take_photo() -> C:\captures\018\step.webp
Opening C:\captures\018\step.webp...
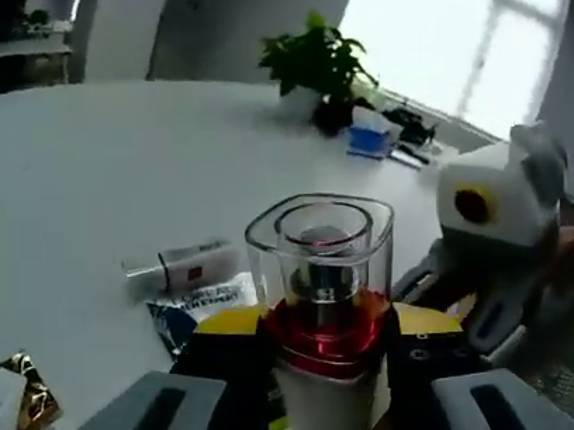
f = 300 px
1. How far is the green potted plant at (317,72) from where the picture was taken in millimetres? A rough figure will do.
~871 millimeters
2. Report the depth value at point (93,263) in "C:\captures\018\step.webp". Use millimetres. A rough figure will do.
~260 millimeters
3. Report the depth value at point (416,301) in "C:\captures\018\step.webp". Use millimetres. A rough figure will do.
~172 millimeters
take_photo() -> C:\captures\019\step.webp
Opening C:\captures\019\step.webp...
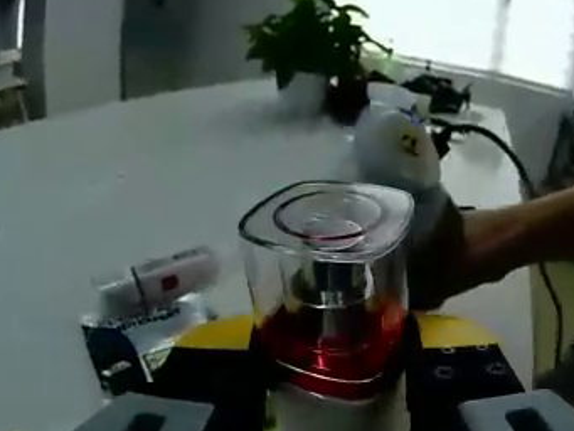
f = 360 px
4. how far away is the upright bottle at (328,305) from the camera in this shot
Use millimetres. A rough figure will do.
~81 millimeters
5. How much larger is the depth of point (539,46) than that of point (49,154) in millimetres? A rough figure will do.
~997 millimeters
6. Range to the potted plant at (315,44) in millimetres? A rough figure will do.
~880 millimeters
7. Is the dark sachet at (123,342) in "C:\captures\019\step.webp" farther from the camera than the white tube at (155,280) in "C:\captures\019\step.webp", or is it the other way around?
The white tube
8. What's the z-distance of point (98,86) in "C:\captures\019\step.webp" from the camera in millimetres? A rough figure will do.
~2423 millimeters
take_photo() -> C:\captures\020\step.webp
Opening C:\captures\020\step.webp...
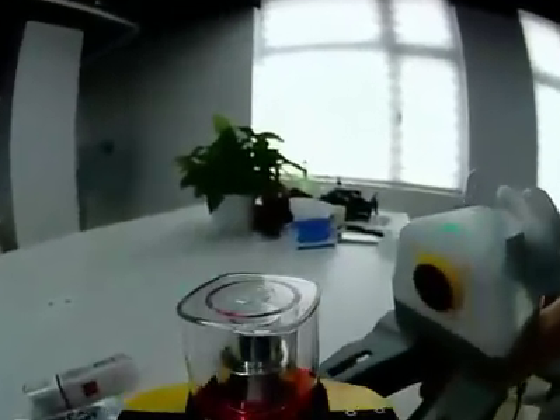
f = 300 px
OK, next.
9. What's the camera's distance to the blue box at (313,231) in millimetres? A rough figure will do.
~792 millimeters
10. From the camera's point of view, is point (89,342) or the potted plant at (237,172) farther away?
The potted plant at (237,172)
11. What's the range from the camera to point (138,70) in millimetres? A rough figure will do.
~2650 millimeters
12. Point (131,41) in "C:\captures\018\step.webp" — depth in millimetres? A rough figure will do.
~2084 millimeters
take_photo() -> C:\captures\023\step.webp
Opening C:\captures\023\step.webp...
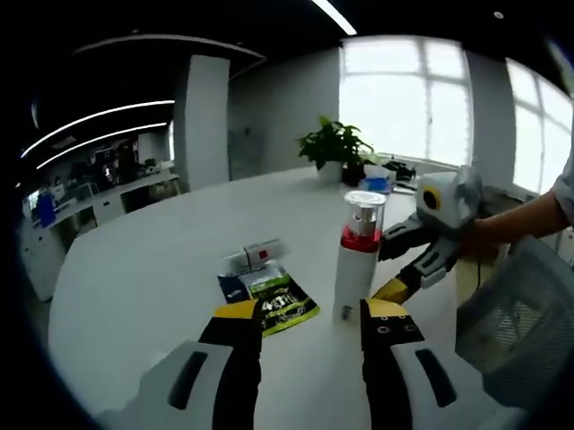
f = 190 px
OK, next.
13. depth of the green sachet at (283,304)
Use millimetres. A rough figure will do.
~251 millimeters
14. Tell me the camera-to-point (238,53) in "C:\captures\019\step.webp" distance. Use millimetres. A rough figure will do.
~2555 millimeters
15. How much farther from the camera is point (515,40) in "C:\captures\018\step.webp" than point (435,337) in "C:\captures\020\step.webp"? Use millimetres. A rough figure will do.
1316 millimeters
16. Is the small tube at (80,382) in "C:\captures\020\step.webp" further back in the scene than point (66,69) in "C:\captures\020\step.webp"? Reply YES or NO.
NO
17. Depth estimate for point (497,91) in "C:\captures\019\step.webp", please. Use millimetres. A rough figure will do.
~1809 millimeters
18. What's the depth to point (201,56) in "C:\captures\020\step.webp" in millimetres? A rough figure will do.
~2455 millimeters
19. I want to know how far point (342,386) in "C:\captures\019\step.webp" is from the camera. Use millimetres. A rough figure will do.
~86 millimeters
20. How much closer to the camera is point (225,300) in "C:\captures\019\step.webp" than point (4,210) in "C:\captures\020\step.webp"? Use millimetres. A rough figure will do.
1421 millimeters
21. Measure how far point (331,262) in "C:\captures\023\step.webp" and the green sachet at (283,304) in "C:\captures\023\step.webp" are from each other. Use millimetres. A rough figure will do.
~137 millimeters
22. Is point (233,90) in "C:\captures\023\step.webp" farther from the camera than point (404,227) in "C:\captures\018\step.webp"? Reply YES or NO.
YES
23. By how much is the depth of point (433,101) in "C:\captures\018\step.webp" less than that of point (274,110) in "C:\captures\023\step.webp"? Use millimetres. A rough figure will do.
640 millimeters
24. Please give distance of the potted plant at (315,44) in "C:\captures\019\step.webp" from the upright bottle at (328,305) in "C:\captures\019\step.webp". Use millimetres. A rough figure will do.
~933 millimeters
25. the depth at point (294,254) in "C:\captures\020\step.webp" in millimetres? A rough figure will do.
~732 millimeters
